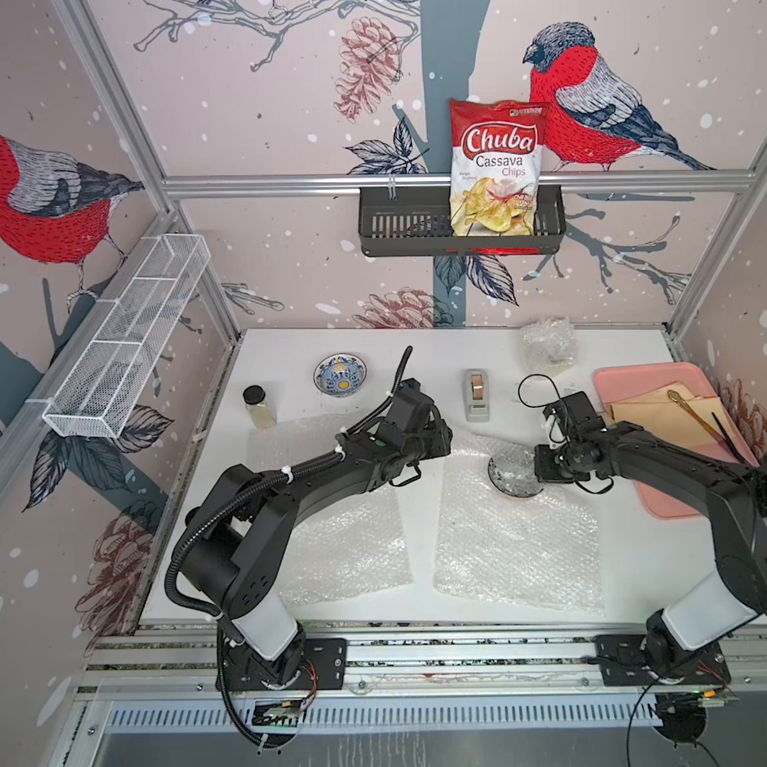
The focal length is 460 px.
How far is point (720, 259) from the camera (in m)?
1.07
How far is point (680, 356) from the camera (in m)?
1.23
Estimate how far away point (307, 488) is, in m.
0.52
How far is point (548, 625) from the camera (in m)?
0.80
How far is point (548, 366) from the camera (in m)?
1.06
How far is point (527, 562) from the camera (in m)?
0.85
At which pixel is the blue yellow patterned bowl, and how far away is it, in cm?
(337, 374), 111.8 cm
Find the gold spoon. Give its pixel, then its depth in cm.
(672, 394), 108.3 cm
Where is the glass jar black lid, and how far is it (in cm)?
(263, 416), 101.3 cm
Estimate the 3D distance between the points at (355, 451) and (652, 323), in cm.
97.8
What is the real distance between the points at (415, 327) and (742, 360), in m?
0.81
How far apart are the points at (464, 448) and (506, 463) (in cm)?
11.3
